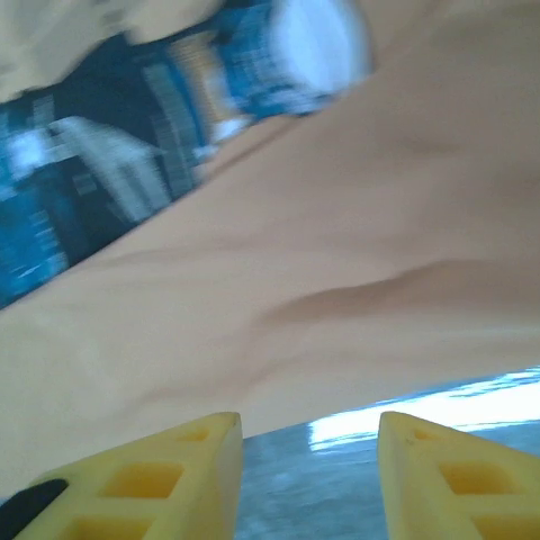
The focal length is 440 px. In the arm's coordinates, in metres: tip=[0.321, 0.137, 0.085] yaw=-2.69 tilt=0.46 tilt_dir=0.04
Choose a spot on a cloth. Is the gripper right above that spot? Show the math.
Cloth: at (394, 259)
Where the gripper would land: (392, 317)
Error right in the image ≈ -0.001 m
Error up in the image ≈ 0.021 m
Image right, in the arm's axes = (cos(yaw), sin(yaw)) = (cos(-2.69), sin(-2.69)) = (-0.900, -0.436)
Image up, in the arm's axes = (-sin(yaw), cos(yaw)) = (0.436, -0.900)
Move = error right × image right + error up × image up = -0.001 × (-0.900, -0.436) + 0.021 × (0.436, -0.900) = (0.010, -0.018) m
Target = tip + move = (0.321, 0.137) + (0.010, -0.018) = (0.331, 0.119) m
Length of the move = √(0.010² + (-0.018)²) = 0.021 m
Lined up (within 0.02 m)? 0.021 ≥ 0.02, so no
